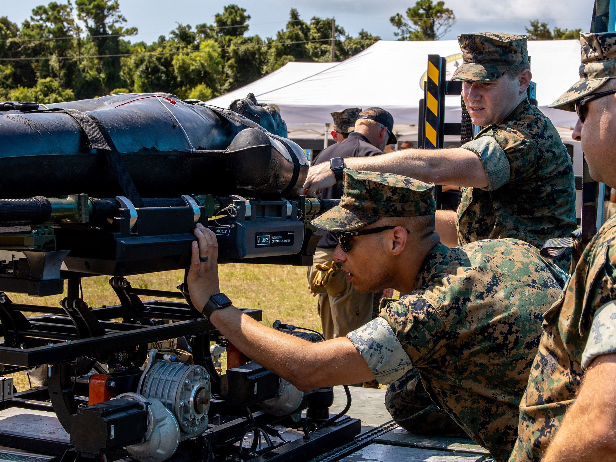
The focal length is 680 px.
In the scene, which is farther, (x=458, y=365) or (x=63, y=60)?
(x=63, y=60)

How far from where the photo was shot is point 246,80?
4074cm

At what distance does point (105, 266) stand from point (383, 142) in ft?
14.6

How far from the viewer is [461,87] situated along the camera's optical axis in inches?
203

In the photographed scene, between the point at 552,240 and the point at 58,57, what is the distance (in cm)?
5207

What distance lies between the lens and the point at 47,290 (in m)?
2.41

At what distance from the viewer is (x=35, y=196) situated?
242cm

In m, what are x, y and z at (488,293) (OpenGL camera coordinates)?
(0.59, -0.20, -2.21)

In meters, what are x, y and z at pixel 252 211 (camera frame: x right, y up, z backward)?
(-0.24, 0.08, -3.00)

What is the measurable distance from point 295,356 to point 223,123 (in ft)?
4.49

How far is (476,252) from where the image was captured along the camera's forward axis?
2399mm

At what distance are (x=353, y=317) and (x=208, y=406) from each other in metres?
3.10

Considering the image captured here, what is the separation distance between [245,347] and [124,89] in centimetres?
4001

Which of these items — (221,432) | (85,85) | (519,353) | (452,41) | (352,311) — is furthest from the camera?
(85,85)

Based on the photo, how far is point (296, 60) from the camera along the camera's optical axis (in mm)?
43201

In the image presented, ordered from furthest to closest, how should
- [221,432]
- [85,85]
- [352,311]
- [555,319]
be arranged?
[85,85] → [352,311] → [221,432] → [555,319]

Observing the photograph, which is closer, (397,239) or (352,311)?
(397,239)

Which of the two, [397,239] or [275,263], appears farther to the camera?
[275,263]

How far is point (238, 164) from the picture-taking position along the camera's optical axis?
3.00m

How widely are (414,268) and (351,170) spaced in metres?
0.43

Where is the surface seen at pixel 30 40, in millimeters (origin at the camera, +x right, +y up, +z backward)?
(-20492, 14086, -50831)

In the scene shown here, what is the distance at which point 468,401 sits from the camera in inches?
93.8

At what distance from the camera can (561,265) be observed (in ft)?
11.0
